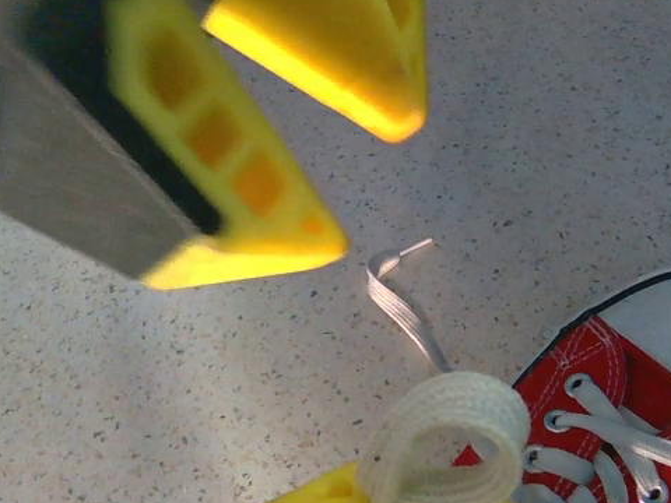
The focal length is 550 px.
camera depth of point (600, 248): 0.253 m
nearer to lens (point (619, 16) / point (635, 185)): point (635, 185)
point (393, 185) distance to camera: 0.311 m
